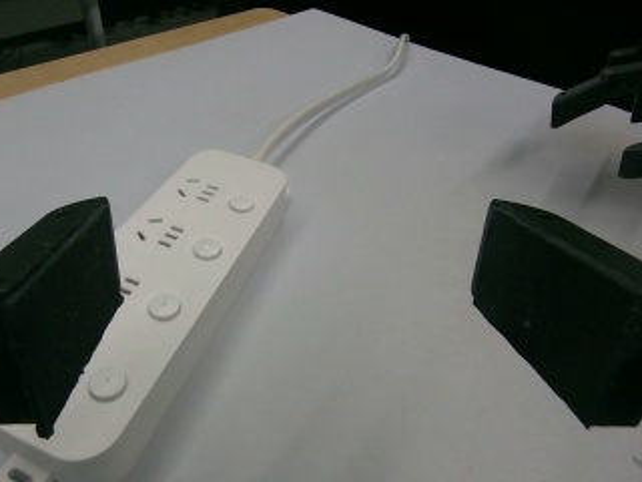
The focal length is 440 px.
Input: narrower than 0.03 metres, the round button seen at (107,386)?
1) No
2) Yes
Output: 2) Yes
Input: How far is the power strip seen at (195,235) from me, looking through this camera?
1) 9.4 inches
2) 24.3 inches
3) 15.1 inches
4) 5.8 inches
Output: 1) 9.4 inches
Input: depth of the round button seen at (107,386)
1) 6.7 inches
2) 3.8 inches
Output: 1) 6.7 inches
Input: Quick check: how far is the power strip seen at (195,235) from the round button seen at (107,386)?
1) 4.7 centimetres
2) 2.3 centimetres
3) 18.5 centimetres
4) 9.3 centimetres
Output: 4) 9.3 centimetres
